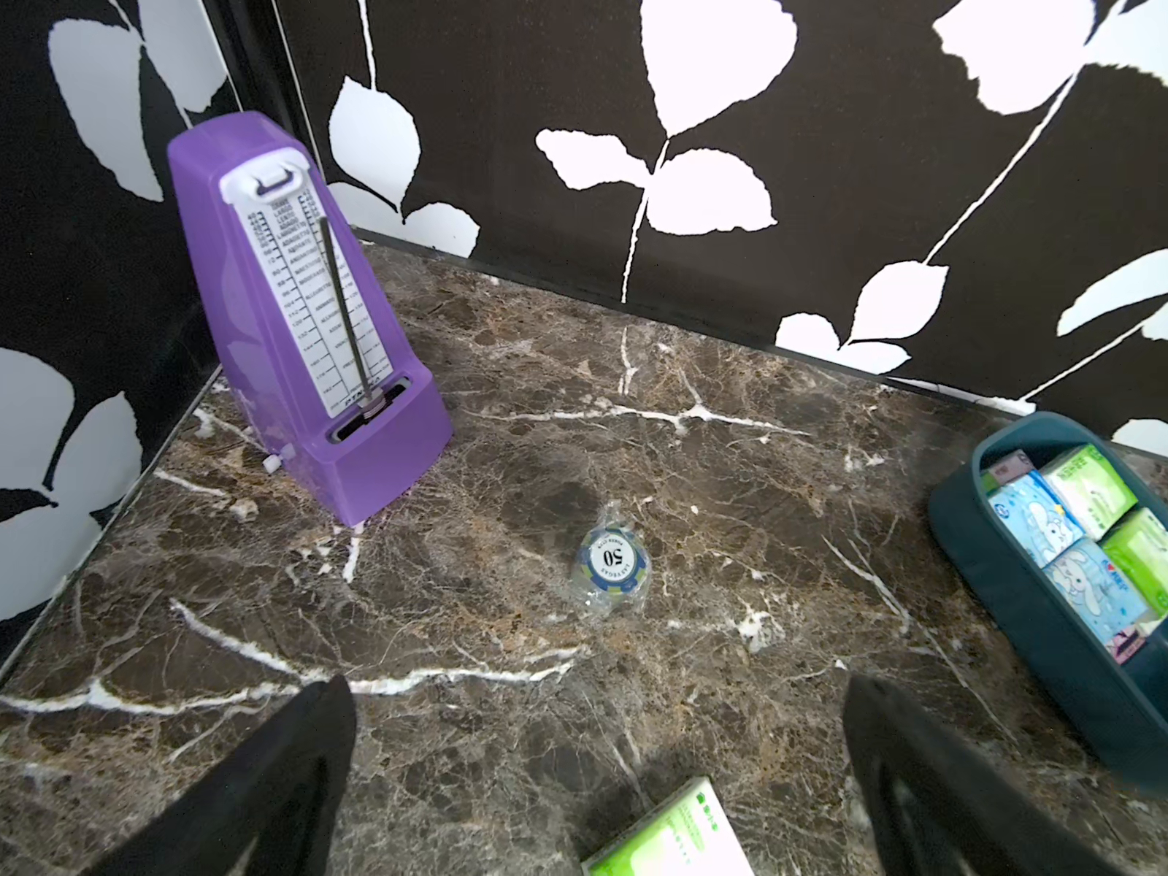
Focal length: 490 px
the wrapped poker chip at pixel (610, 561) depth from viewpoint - 0.284 m
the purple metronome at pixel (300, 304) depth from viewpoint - 0.221 m
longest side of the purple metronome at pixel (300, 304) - 0.203 m
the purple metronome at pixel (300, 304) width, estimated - 0.092 m
